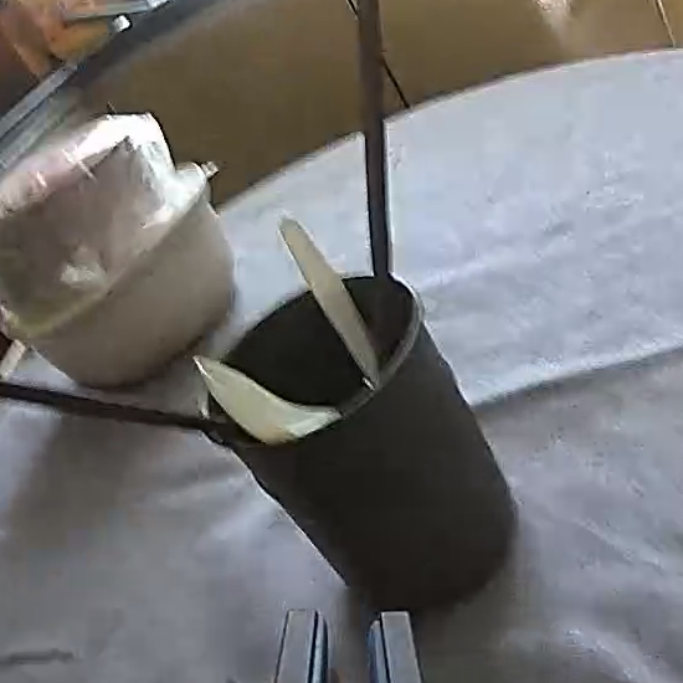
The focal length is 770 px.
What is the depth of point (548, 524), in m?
0.277
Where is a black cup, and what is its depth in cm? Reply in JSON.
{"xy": [404, 499], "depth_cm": 24.1}
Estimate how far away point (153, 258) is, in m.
0.461
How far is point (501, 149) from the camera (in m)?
0.505
